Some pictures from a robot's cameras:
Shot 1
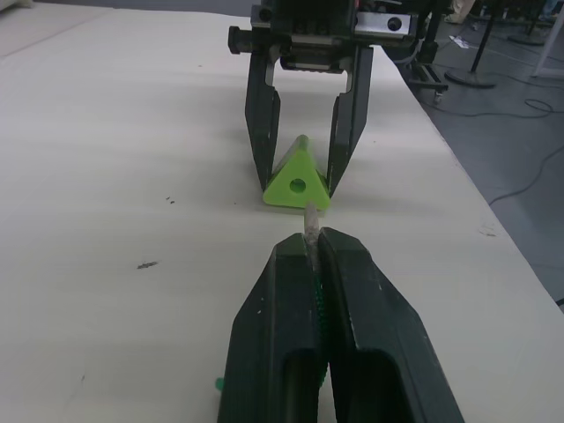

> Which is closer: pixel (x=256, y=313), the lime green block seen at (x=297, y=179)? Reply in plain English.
pixel (x=256, y=313)
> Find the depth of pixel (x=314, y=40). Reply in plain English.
It's about 6.3 inches away.
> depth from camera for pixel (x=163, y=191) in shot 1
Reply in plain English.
It's about 7.1 inches away.
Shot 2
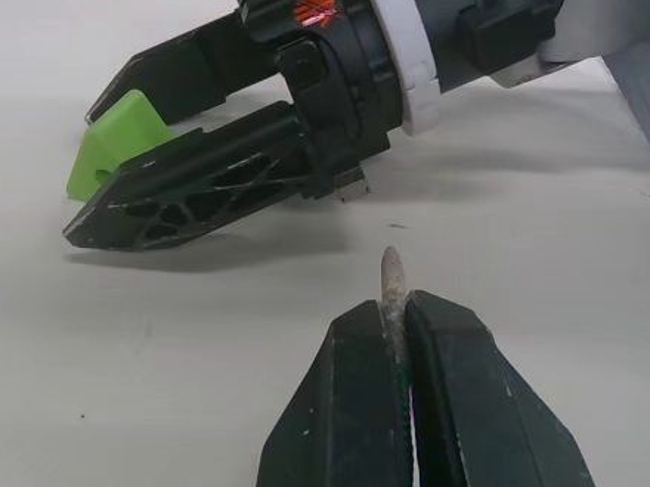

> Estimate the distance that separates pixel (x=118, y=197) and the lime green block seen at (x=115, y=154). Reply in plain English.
About 0.9 inches.
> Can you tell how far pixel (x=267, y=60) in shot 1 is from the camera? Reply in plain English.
It's about 6.9 inches away.
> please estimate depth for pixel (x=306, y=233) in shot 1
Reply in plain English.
Somewhere near 4.0 inches.
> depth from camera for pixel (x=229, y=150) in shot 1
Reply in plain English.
About 8.5 inches.
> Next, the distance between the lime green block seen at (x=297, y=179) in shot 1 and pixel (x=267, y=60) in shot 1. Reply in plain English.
Approximately 2.5 inches.
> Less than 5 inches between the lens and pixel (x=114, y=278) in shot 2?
no
